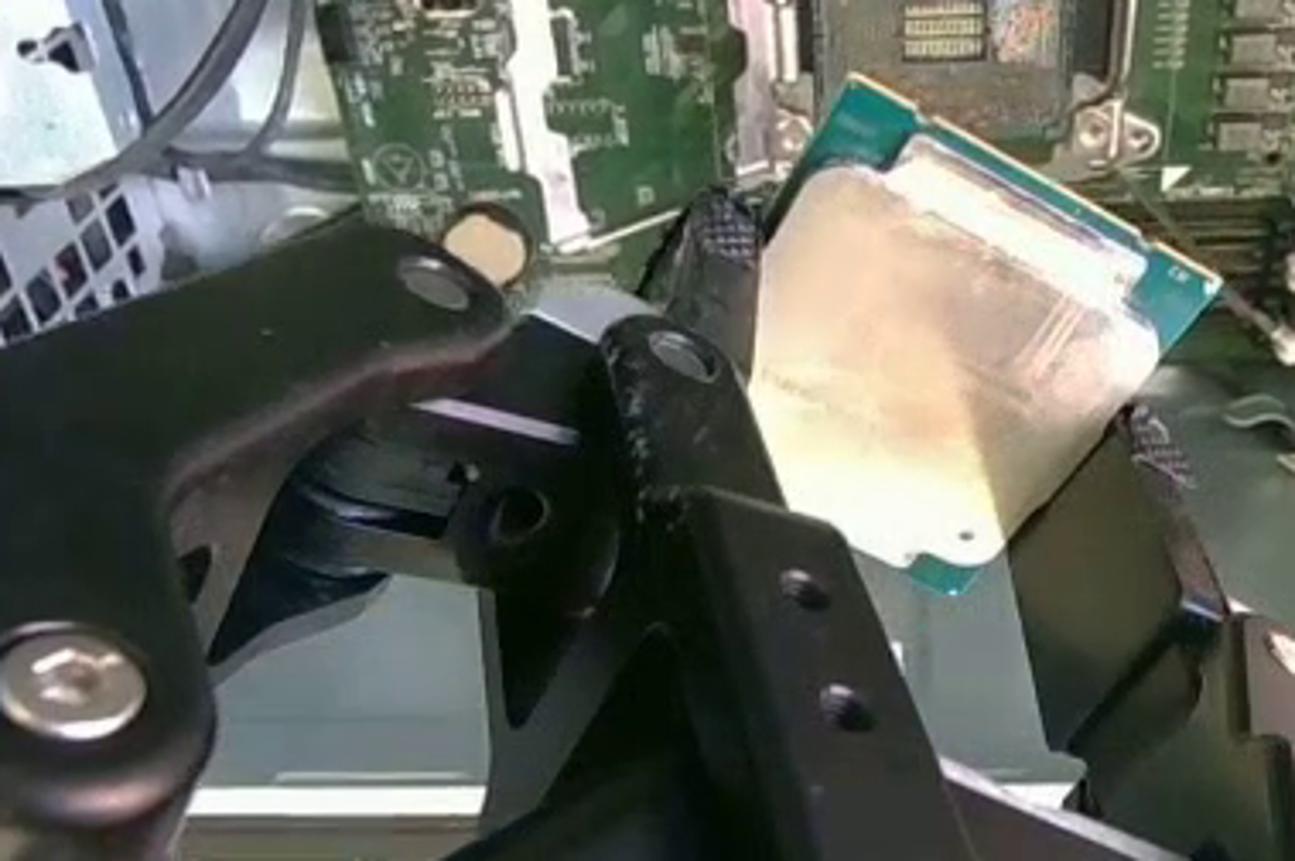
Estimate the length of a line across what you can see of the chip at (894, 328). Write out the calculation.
True span ≈ 4.2 cm
Endpoints: (763, 253), (1094, 444)
Span in the image = √((1094 - 763)² + (444 - 253)²) = 382 px
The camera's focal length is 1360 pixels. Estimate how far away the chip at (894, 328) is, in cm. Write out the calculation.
Distance = focal length × true span / span in the image = 1360 × 4.2 / 382 = 15.0 cm
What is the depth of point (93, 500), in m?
0.070
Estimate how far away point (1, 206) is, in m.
0.292
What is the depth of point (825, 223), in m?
0.134
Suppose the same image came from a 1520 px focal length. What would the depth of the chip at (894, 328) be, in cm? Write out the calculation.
Distance = focal length × true span / span in the image = 1520 × 4.2 / 382 = 16.7 cm
